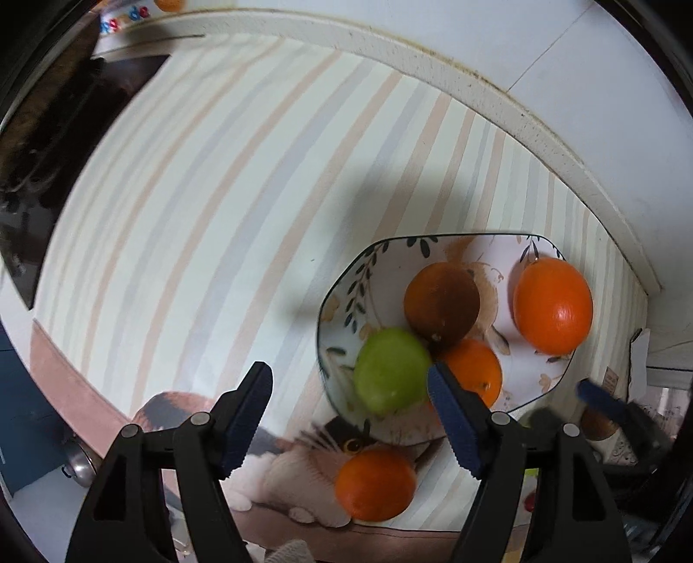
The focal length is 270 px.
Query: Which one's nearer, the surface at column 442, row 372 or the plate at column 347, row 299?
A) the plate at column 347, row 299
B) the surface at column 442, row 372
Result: B) the surface at column 442, row 372
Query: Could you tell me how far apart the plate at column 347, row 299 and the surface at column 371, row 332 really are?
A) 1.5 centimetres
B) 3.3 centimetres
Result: B) 3.3 centimetres
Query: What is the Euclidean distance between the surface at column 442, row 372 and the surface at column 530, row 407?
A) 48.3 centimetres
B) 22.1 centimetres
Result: B) 22.1 centimetres
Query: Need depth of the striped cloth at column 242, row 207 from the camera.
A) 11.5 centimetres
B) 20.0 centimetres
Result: B) 20.0 centimetres
